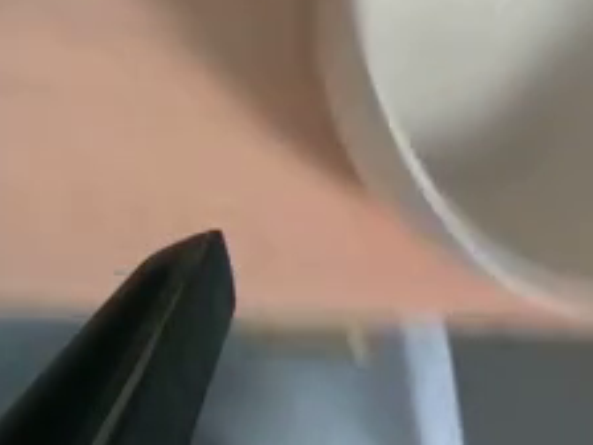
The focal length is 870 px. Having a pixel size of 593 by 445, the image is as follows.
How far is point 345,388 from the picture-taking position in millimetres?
1086

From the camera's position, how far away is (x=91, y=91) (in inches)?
8.40

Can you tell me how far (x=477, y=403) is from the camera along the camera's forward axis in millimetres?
1036

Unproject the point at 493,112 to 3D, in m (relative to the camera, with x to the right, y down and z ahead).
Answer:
(0.059, -0.033, 0.258)

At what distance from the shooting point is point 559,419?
2.835ft

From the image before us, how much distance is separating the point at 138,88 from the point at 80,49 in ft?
0.048

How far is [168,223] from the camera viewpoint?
0.703 feet

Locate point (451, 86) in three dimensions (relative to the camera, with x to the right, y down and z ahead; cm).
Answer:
(4.6, -4.0, 25.5)

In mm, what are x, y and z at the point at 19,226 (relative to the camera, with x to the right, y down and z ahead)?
(-57, 2, 202)

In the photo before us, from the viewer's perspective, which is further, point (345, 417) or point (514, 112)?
point (345, 417)

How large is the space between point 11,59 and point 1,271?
4.6 centimetres

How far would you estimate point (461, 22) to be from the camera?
258 mm

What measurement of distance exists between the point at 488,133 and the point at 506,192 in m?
0.019

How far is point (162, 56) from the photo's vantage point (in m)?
0.222

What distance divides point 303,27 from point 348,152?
0.035m

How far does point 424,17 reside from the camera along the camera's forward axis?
0.832 feet

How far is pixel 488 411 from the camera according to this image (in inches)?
39.94

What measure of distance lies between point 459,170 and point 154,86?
86mm

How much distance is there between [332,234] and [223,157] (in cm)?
3.4
